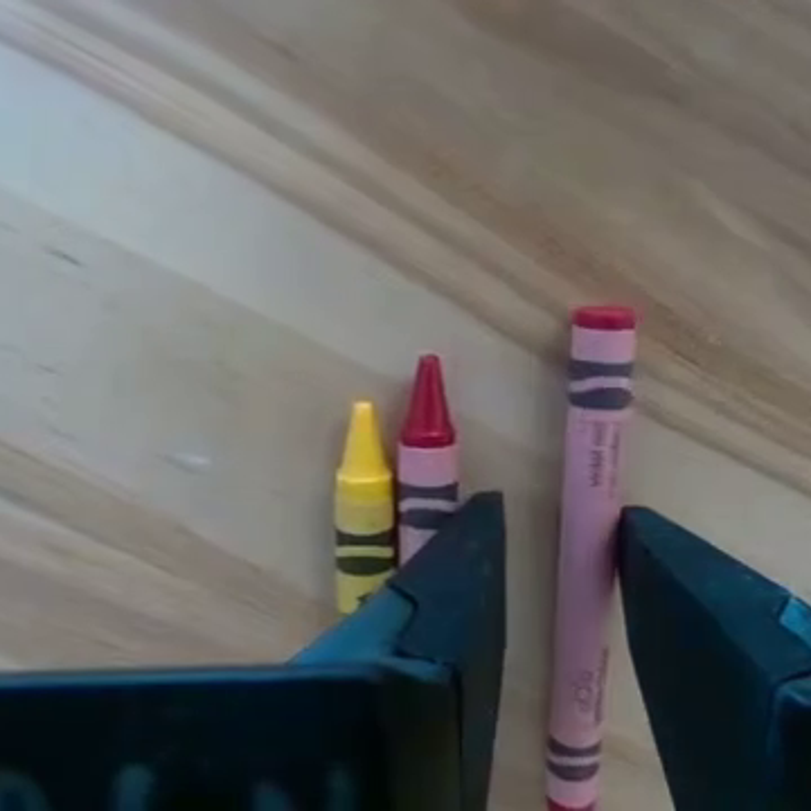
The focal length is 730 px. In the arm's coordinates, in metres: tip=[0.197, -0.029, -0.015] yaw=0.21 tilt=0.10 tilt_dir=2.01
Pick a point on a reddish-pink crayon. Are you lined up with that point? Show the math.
Reddish-pink crayon: at (602, 429)
Going straight down, the gripper lands at: (577, 532)
Gap right in the picture ~ 0.003 m
Gap up in the picture ~ 0.017 m
Picture right, in the arm's axes = (cos(yaw), sin(yaw)) = (cos(0.21), sin(0.21)) = (0.978, 0.208)
Picture up, in the arm's axes = (-sin(yaw), cos(yaw)) = (-0.208, 0.978)
Move = gap right * picture right + gap up * picture up = 0.003 * (0.978, 0.208) + 0.017 * (-0.208, 0.978) = (-0.001, 0.017) m
New position = tip + move = (0.197, -0.029) + (-0.001, 0.017) = (0.196, -0.012) m
Distance to move = sqrt((-0.001)**2 + 0.017**2) = 0.017 m
Lined up (within 0.02 m)? 0.017 < 0.02, so yes
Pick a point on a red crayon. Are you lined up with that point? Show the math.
Red crayon: at (424, 453)
Going straight down, the gripper lands at: (577, 532)
Gap right in the picture ~ -0.023 m
Gap up in the picture ~ 0.014 m
Picture right, in the arm's axes = (cos(yaw), sin(yaw)) = (cos(0.21), sin(0.21)) = (0.978, 0.208)
Picture up, in the arm's axes = (-sin(yaw), cos(yaw)) = (-0.208, 0.978)
Move = gap right * picture right + gap up * picture up = -0.023 * (0.978, 0.208) + 0.014 * (-0.208, 0.978) = (-0.025, 0.009) m
New position = tip + move = (0.197, -0.029) + (-0.025, 0.009) = (0.172, -0.020) m
Distance to move = sqrt((-0.025)**2 + 0.009**2) = 0.027 m
Lined up (within 0.02 m)? 0.027 >= 0.02, so no
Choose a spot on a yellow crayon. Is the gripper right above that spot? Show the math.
Yellow crayon: at (363, 508)
Going straight down, the gripper lands at: (577, 532)
Gap right in the picture ~ -0.031 m
Gap up in the picture ~ 0.005 m
Picture right, in the arm's axes = (cos(yaw), sin(yaw)) = (cos(0.21), sin(0.21)) = (0.978, 0.208)
Picture up, in the arm's axes = (-sin(yaw), cos(yaw)) = (-0.208, 0.978)
Move = gap right * picture right + gap up * picture up = -0.031 * (0.978, 0.208) + 0.005 * (-0.208, 0.978) = (-0.031, -0.002) m
New position = tip + move = (0.197, -0.029) + (-0.031, -0.002) = (0.166, -0.031) m
Distance to move = sqrt((-0.031)**2 + (-0.002)**2) = 0.031 m
Lined up (within 0.02 m)? 0.031 >= 0.02, so no
